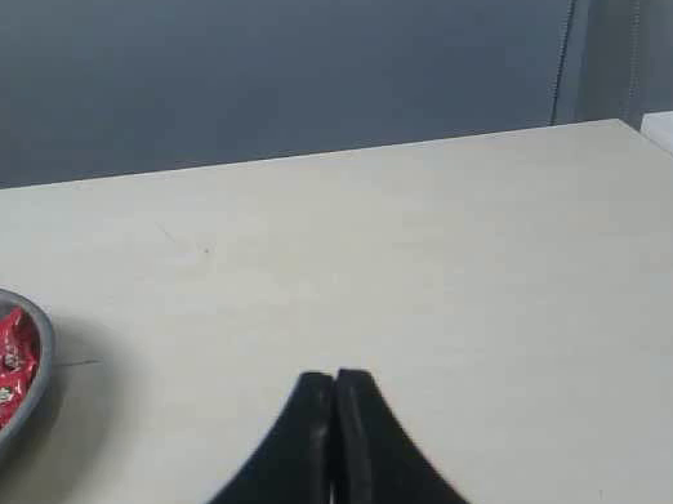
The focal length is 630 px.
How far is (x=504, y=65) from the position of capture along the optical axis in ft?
2.856

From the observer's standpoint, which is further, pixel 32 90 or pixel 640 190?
pixel 32 90

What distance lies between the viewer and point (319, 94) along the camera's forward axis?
861 millimetres

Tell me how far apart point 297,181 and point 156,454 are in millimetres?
331

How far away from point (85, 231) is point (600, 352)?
43.7 cm

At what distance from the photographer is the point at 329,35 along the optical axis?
82.1 cm

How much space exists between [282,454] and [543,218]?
1.584 ft

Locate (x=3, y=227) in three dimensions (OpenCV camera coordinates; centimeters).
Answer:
(-30.8, -2.3, 59.4)

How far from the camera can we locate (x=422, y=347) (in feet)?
1.346

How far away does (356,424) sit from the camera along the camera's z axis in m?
0.094

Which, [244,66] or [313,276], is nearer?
[313,276]

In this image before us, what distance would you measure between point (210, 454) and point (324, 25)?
2.015 ft

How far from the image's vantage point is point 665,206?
52.8cm

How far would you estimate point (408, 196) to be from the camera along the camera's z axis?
58.2 cm

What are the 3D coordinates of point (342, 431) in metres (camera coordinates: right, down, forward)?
(0.001, 0.026, 0.093)

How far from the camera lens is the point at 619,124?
67.2cm

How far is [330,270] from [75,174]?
54.9 centimetres

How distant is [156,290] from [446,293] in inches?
8.63

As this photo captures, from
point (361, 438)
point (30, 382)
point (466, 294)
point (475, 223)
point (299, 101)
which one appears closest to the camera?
point (361, 438)

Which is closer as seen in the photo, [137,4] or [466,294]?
[466,294]

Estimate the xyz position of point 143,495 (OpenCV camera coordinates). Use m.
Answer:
(-0.100, 0.126, 0.334)

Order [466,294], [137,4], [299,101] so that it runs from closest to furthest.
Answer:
[466,294] < [137,4] < [299,101]

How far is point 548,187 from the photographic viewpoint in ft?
1.881
